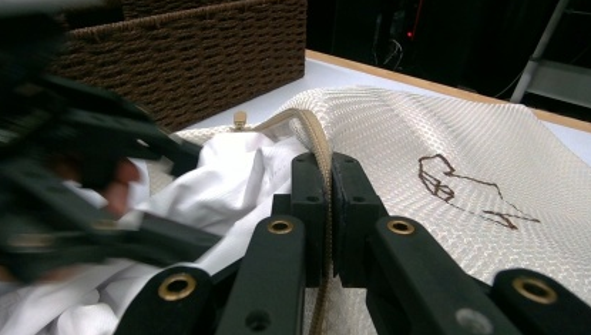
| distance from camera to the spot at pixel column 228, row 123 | 36.9 centimeters. |
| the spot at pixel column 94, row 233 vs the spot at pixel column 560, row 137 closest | The spot at pixel column 94, row 233. |
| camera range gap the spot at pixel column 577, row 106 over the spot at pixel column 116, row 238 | 120.8 centimeters. |
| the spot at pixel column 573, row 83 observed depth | 128.2 centimeters. |
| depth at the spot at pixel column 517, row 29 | 135.5 centimeters. |
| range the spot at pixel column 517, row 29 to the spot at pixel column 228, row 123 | 155.3 centimeters. |
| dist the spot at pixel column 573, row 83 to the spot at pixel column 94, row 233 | 174.0 centimeters. |
